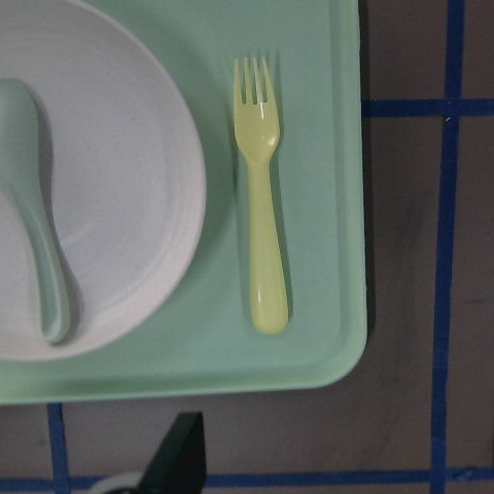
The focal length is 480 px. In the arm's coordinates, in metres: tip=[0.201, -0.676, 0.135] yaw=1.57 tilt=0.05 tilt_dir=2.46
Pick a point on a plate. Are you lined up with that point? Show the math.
Plate: at (121, 154)
Going straight down, the gripper lands at: (325, 329)
Error right in the picture ≈ -0.113 m
Error up in the picture ≈ 0.106 m
Picture right, in the arm's axes = (cos(yaw), sin(yaw)) = (cos(1.57), sin(1.57)) = (0.001, 1.000)
Picture up, in the arm's axes = (-sin(yaw), cos(yaw)) = (-1.000, 0.001)
Move = error right × picture right + error up × picture up = -0.113 × (0.001, 1.000) + 0.106 × (-1.000, 0.001) = (-0.106, -0.113) m
Target = tip + move = (0.201, -0.676) + (-0.106, -0.113) = (0.095, -0.789) m
Distance to move = √((-0.106)² + (-0.113)²) = 0.155 m
Lined up (within 0.02 m)? 0.155 ≥ 0.02, so no
